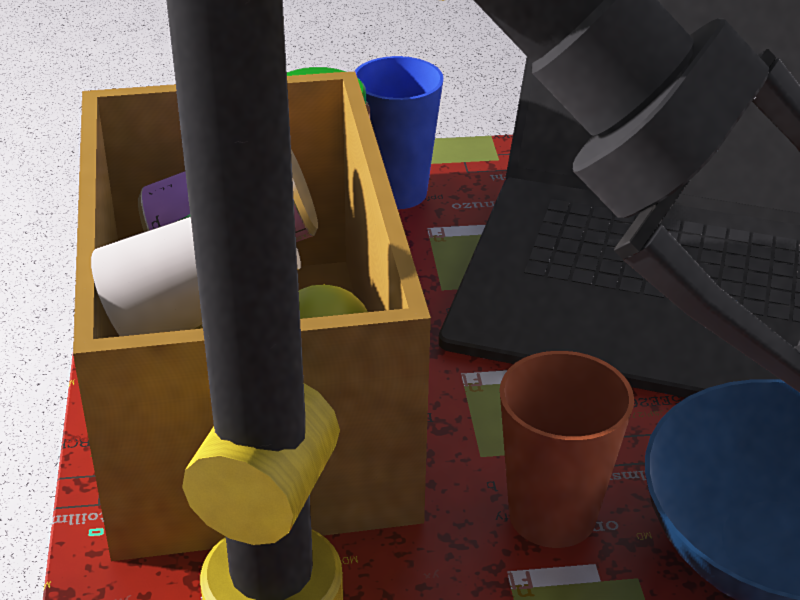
Query: Is it the cup located at (557, 465) or the spot at (163, 128) that's farther from the camera? Tell me briefly.
Result: The spot at (163, 128) lies farther out.
Query: In this image, is the spot at (165, 544) over 30 cm away from the camera?
Result: Yes.
Query: Need to know how much deeper the spot at (473, 338) is than the spot at (612, 462). Tell me briefly.
Result: Approximately 18.4 cm.
Query: depth from camera for the spot at (398, 425)
Tell me briefly.
Result: Roughly 80.3 cm.
Query: Which of these is closer to the viewer: the spot at (639, 103) or the spot at (362, 332)? Tell me briefly.
Result: the spot at (639, 103)
Query: how far is it the spot at (398, 425) to the cup located at (557, 465)
Tell me briefly.
Result: roughly 9.8 cm
